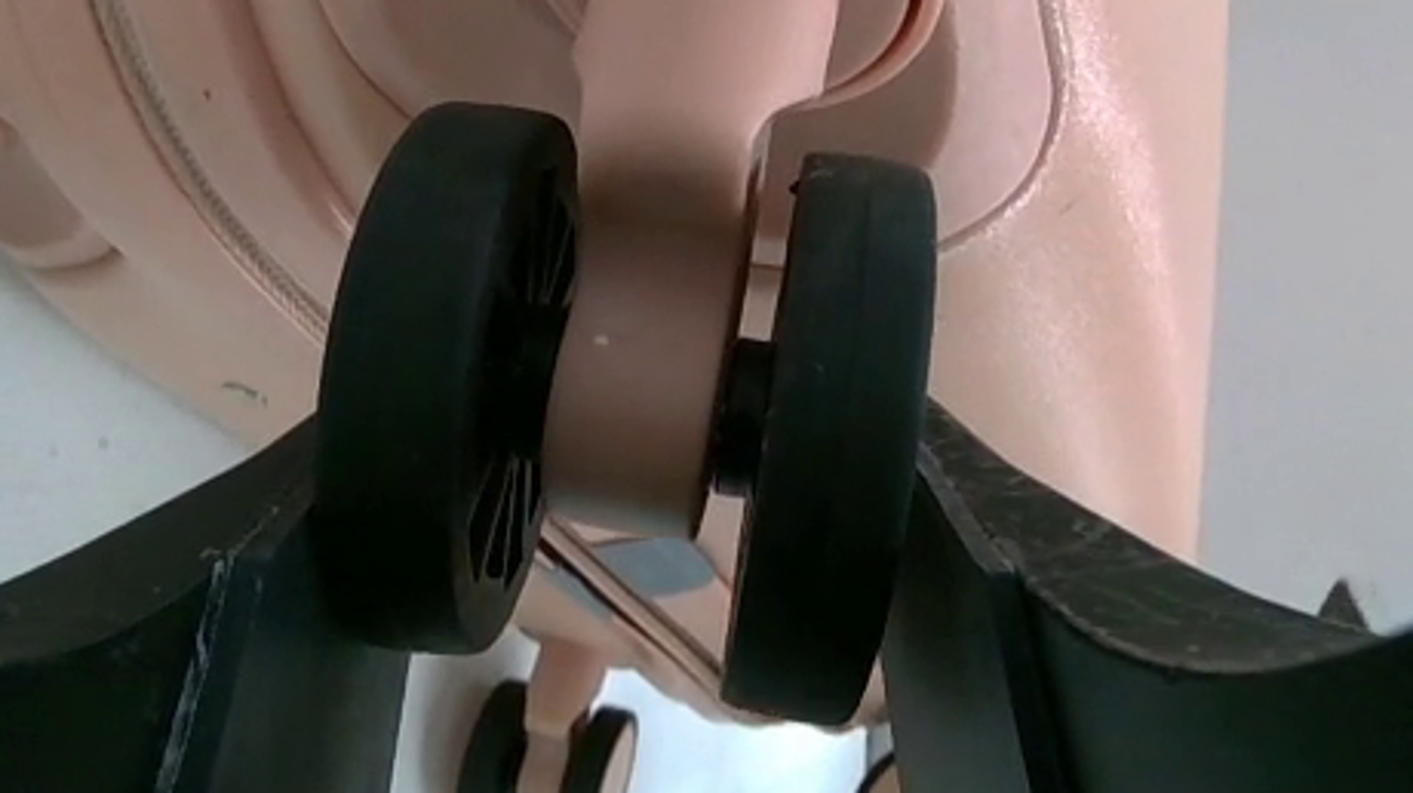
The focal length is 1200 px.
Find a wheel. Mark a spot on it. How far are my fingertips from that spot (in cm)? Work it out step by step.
Where the fingertips would meet: pixel (639, 386), depth ≈ 14.9 cm
Wheel: pixel (453, 305), depth ≈ 9.7 cm
Forward = object depth − fingertip depth = 9.7 − 14.9 = -5.2 cm
Right of the fingertips ≈ -1.3 cm
Down from the fingertips ≈ -1.2 cm
Distance = √(forward² + right² + down²) = √((-5.2)² + (-1.3)² + (-1.2)²) = 5.5 cm
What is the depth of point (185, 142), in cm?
17.7
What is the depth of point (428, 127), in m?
0.106
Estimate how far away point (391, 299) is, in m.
0.097
